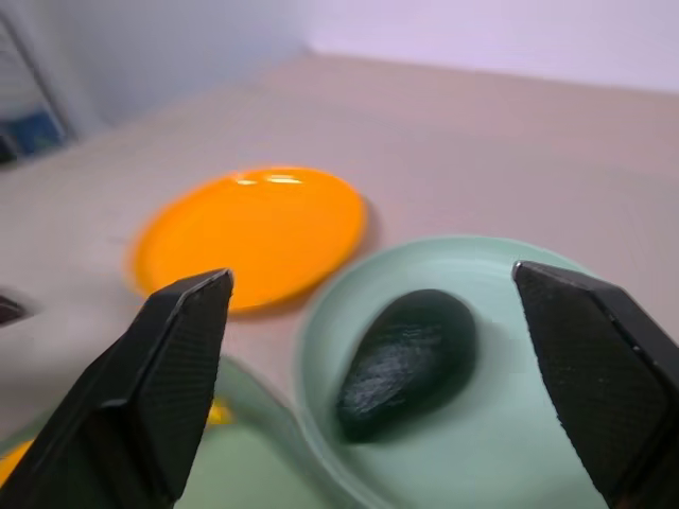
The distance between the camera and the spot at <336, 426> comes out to 0.205 m.
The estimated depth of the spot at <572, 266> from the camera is 0.258 m.
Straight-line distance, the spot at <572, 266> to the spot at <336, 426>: 0.174 m.
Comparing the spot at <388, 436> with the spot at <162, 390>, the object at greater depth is the spot at <388, 436>.
